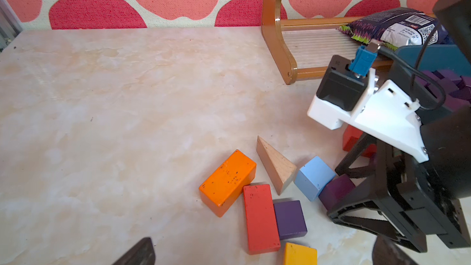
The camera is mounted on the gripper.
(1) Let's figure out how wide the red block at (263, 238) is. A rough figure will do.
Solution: 3 centimetres
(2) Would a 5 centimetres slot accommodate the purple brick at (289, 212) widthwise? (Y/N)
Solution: Y
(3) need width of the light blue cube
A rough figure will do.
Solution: 4 centimetres
